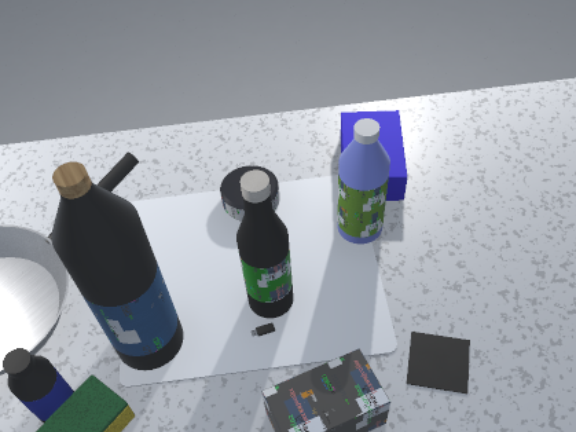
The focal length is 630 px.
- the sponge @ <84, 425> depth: 68.7 cm
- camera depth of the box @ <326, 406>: 66.3 cm
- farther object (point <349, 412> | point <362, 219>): point <362, 219>
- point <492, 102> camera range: 104.2 cm
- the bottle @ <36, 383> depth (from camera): 66.2 cm
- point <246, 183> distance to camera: 64.5 cm
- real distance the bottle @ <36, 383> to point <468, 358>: 50.0 cm
